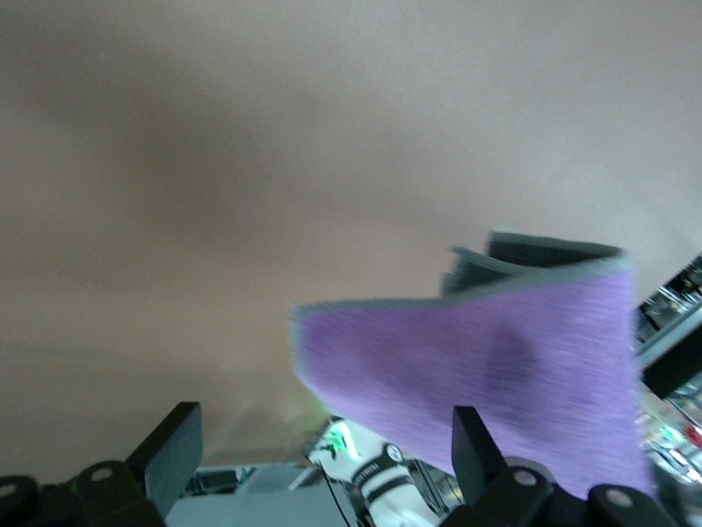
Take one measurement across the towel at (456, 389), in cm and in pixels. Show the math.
Actual span ≈ 13.7 cm
Edge pixels: (322, 402), (635, 373)
Span in the image = sqrt((635 - 322)^2 + (402 - 373)^2) = 314 px
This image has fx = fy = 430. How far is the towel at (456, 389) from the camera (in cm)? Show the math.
Depth = focal length * actual span / span in the image = 430 * 13.7 / 314 = 18.8 cm
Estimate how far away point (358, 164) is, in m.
0.54
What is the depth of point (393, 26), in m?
0.45
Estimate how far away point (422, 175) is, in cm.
60.0
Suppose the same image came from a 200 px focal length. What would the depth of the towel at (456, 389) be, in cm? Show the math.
Depth = focal length * actual span / span in the image = 200 * 13.7 / 314 = 8.7 cm
